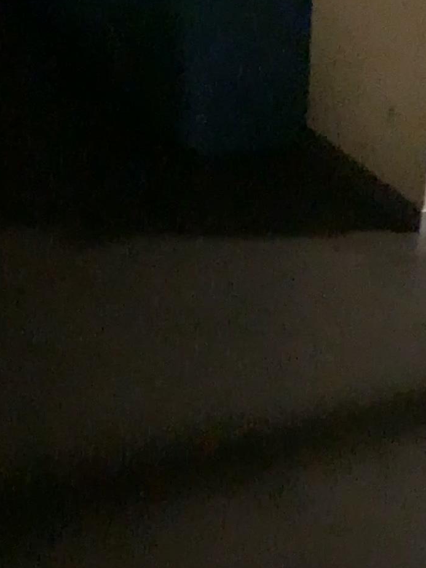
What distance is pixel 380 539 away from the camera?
202 centimetres

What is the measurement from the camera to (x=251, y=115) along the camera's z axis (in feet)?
13.2

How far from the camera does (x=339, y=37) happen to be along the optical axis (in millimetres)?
3731

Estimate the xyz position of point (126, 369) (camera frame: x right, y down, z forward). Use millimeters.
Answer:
(-228, 226, 2628)

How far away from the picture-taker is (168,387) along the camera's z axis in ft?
8.35

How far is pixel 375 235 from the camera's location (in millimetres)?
3360

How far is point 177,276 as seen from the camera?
3102 mm

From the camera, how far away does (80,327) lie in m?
2.83

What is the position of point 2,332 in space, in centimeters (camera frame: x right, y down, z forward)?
(-59, 14, 281)

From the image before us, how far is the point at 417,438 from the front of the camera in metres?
2.34

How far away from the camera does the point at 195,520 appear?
2084mm

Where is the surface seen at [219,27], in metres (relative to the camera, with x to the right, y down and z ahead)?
(0.03, -0.96, 3.84)
